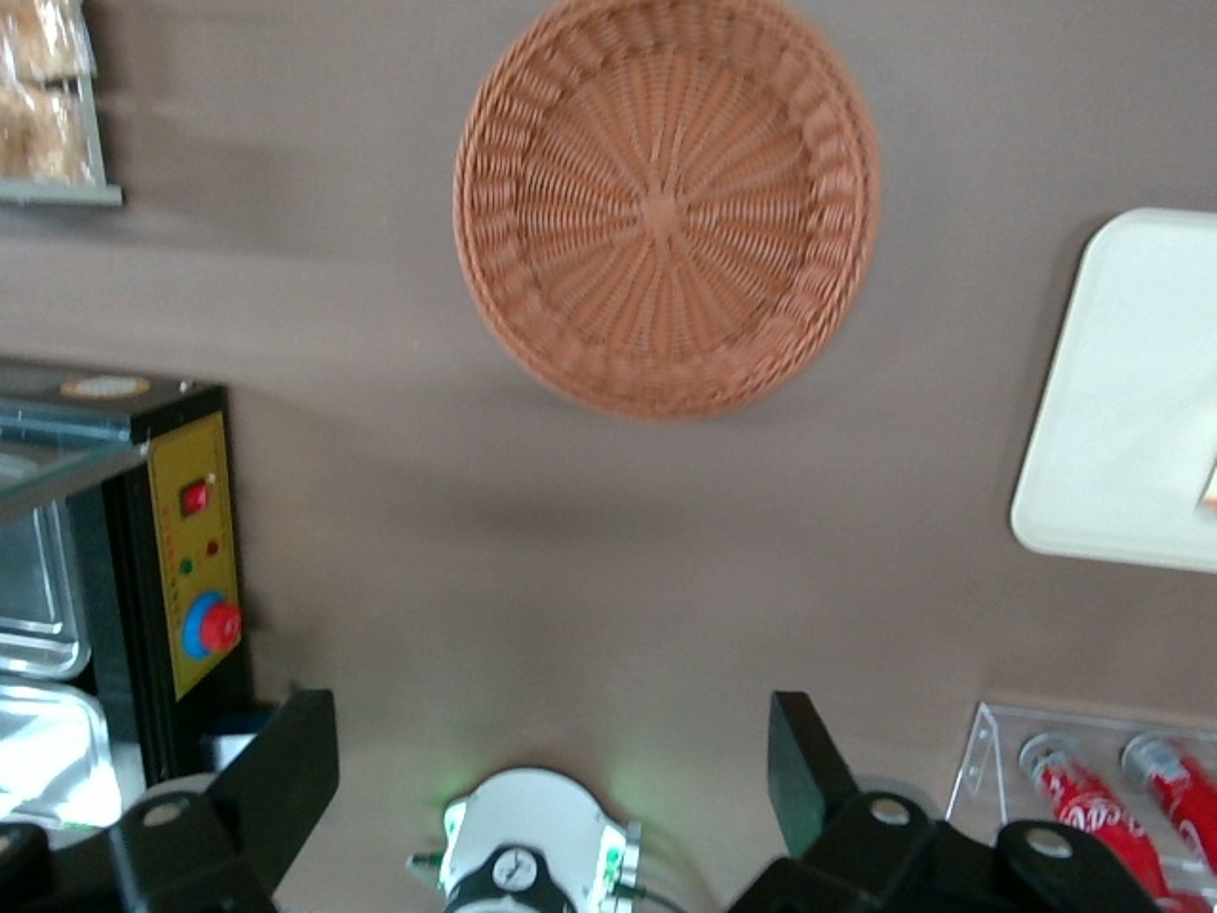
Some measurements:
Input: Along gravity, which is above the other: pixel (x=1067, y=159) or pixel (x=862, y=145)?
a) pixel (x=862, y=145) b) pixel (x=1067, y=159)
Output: a
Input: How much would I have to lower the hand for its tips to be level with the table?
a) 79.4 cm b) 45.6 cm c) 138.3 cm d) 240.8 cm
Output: b
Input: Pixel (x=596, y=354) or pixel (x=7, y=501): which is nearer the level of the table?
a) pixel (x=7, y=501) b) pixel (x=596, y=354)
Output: b
